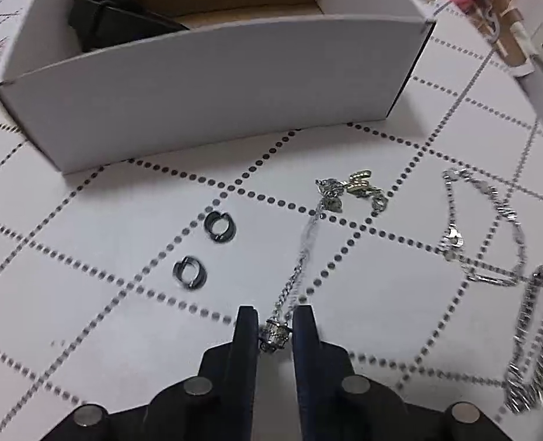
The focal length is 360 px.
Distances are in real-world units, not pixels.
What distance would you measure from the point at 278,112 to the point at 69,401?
161mm

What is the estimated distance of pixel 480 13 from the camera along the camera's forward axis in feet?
2.088

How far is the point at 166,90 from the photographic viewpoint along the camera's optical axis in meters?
0.130

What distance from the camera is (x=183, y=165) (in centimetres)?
16.8

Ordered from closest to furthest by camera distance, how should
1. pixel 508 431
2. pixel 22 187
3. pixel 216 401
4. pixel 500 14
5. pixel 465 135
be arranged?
1. pixel 216 401
2. pixel 508 431
3. pixel 22 187
4. pixel 465 135
5. pixel 500 14

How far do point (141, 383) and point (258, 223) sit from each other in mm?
86

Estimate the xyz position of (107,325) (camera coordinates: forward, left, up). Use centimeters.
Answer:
(13.6, 7.0, -4.5)

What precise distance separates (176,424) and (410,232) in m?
0.137

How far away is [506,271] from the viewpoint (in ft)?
0.516

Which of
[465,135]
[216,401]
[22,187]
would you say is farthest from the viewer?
[465,135]

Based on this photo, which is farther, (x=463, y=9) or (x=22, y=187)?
(x=463, y=9)

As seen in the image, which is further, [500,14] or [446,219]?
[500,14]

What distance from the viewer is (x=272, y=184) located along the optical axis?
0.167m

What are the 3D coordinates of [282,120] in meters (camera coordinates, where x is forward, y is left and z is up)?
(0.170, -0.006, 0.049)

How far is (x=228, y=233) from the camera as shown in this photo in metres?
0.154

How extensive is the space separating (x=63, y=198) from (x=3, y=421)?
116 millimetres

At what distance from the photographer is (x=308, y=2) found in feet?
0.725

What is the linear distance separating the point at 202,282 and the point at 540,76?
861 mm

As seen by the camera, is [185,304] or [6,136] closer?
[185,304]

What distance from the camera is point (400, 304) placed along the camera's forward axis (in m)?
0.148

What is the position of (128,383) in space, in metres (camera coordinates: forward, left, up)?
(0.127, 0.058, -0.066)

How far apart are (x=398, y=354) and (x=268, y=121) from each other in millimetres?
122

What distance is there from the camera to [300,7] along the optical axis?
0.221m
